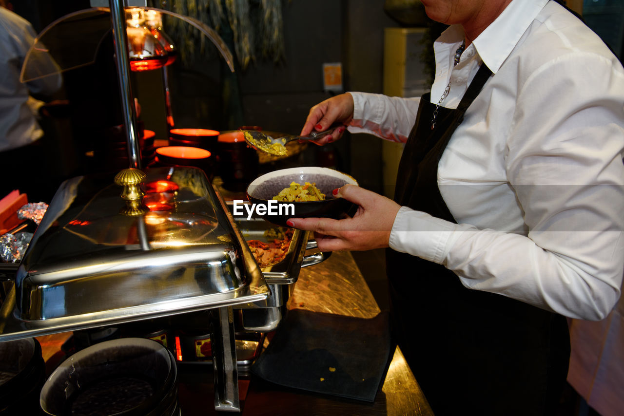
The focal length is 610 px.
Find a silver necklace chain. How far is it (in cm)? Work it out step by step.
Position in the image: (448, 85)
Endpoints: (431, 129), (464, 40)
Span in the image = √((464 - 431)² + (129 - 40)²) = 95 px
Actual span ≈ 16.3 cm
Depth = focal length · actual span / span in the image = 610 · 16.3 / 95 = 104.7 cm
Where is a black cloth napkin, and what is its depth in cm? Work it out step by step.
Position in the image: (328, 354)
Endpoints: (261, 354), (390, 353)
Span in the image = √((390 - 261)² + (354 - 353)²) = 129 px
Actual span ≈ 19.8 cm
Depth = focal length · actual span / span in the image = 610 · 19.8 / 129 = 93.6 cm
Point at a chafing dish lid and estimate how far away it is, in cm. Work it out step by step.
Position in the image: (135, 253)
Endpoints: (21, 264), (245, 246)
Span in the image = √((245 - 21)² + (264 - 246)²) = 225 px
Actual span ≈ 26.4 cm
Depth = focal length · actual span / span in the image = 610 · 26.4 / 225 = 71.6 cm
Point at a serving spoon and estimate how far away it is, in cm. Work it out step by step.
Position in the image: (280, 141)
Endpoints: (247, 142), (341, 124)
Span in the image = √((341 - 247)² + (142 - 124)²) = 96 px
Actual span ≈ 17.6 cm
Depth = focal length · actual span / span in the image = 610 · 17.6 / 96 = 111.8 cm
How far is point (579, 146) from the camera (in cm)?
74.7
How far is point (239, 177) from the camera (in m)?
1.39
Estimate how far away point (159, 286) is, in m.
0.70
